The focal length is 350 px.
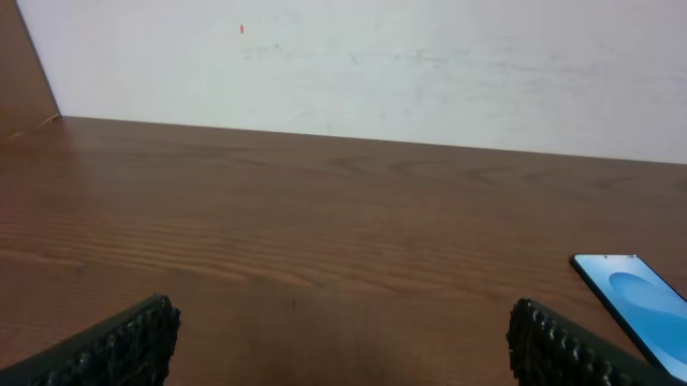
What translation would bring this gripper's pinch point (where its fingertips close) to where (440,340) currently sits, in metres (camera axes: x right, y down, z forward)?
(0.076, 0.084, 0.182)

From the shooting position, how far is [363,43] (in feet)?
1.754

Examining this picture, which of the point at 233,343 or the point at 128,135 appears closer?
the point at 233,343

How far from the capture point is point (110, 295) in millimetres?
292

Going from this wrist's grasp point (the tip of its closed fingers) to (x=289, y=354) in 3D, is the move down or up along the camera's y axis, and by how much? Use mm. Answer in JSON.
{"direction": "down", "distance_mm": 86}

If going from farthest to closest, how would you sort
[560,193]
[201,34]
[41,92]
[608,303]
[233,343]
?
[41,92], [201,34], [560,193], [608,303], [233,343]

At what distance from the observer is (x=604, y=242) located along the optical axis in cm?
40.1

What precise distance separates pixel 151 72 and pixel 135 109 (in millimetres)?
80

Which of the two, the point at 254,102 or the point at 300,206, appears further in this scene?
the point at 254,102

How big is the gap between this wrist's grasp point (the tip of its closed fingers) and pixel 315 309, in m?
0.212

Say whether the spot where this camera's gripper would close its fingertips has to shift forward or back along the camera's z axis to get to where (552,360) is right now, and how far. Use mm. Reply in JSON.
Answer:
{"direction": "back", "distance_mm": 18}

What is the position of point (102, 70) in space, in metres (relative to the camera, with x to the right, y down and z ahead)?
(-0.407, -0.205, 0.574)

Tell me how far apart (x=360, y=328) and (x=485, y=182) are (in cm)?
32.0

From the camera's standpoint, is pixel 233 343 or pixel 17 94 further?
pixel 17 94

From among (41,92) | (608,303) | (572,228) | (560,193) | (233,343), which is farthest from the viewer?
(41,92)

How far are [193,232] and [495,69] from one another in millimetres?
492

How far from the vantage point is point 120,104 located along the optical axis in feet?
1.978

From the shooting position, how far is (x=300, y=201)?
1.423 feet

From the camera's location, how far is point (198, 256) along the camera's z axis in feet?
1.112

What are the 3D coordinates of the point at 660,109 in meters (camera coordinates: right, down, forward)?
(0.512, -0.136, 0.563)

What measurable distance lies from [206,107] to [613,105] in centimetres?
67.7

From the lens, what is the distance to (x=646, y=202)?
0.488 meters

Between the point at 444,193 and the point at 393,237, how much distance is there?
0.421ft

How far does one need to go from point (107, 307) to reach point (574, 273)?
17.10 inches

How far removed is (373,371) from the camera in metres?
0.251

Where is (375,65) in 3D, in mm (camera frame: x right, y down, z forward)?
(45, -201, 550)

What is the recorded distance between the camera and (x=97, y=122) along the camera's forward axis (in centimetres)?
60.3
